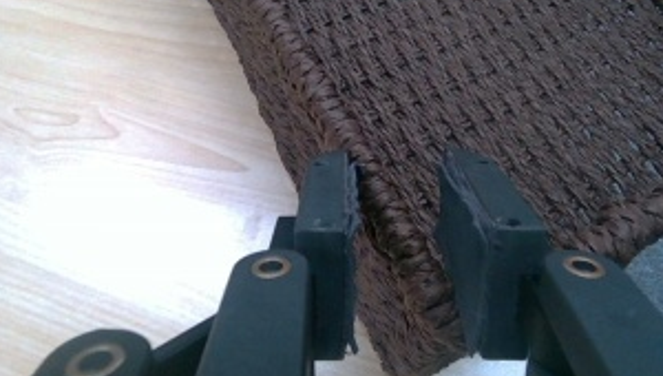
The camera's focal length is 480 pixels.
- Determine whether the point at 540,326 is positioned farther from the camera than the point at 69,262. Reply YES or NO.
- NO
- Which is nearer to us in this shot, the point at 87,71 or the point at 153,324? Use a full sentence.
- Looking at the point at 87,71 and the point at 153,324, what sits nearer the lens is the point at 153,324.
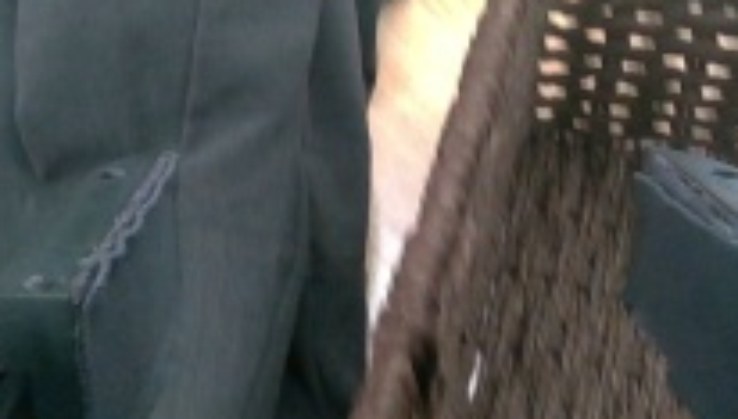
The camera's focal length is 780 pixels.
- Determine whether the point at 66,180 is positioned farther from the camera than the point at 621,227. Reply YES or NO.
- NO
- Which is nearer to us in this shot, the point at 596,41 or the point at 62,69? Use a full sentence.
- Looking at the point at 596,41 and the point at 62,69, what sits nearer the lens is the point at 62,69.
